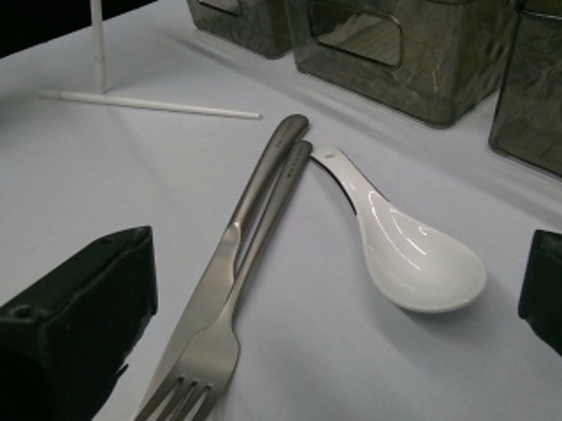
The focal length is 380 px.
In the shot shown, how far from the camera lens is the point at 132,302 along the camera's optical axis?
0.257ft

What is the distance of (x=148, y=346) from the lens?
6.67 inches

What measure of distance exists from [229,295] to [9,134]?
0.960 ft

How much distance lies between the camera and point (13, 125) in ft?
1.171

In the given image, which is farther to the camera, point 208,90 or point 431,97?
point 208,90

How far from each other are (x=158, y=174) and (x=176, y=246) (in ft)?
0.232

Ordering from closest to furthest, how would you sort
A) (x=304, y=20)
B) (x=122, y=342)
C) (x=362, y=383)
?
(x=122, y=342), (x=362, y=383), (x=304, y=20)

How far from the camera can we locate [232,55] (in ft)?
1.206

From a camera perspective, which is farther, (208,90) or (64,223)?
(208,90)

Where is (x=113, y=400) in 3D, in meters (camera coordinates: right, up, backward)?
(-0.067, -0.077, -0.156)

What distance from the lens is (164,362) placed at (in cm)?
16.2

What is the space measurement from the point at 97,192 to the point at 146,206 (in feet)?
0.148

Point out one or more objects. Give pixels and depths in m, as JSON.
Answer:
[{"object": "spoon", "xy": [410, 255], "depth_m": 0.168}]

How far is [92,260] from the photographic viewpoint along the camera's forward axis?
0.239ft

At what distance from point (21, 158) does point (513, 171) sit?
35.0cm

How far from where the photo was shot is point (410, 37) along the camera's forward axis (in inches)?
8.31

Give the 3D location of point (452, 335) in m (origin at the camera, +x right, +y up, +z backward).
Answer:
(0.067, -0.049, -0.145)

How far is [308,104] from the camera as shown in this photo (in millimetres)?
281
